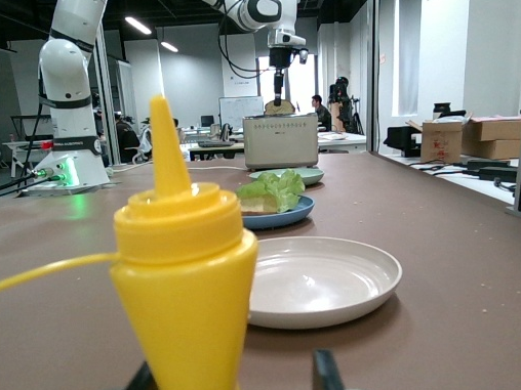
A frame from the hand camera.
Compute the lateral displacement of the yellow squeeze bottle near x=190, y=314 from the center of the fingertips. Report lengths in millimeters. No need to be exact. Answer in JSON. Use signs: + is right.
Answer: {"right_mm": -10}
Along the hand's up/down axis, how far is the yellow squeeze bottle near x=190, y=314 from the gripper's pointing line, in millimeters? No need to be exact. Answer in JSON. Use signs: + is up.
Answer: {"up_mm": 43}
